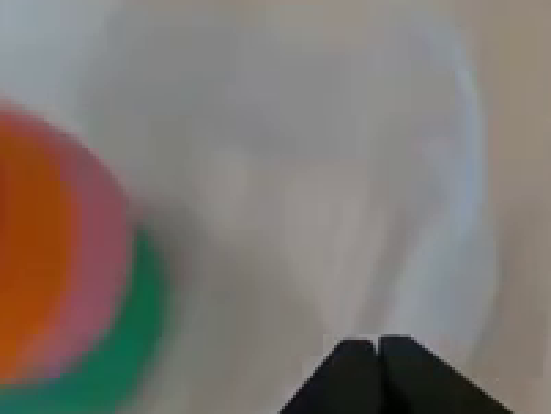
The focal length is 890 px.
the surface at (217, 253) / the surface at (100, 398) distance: 4.7 centimeters
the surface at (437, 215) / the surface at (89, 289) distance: 8.3 centimeters
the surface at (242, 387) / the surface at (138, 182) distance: 6.6 centimeters
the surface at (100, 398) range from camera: 21.6 centimeters
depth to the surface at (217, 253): 23.0 centimeters
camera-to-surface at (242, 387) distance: 21.8 centimeters
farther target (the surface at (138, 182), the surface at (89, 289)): the surface at (138, 182)
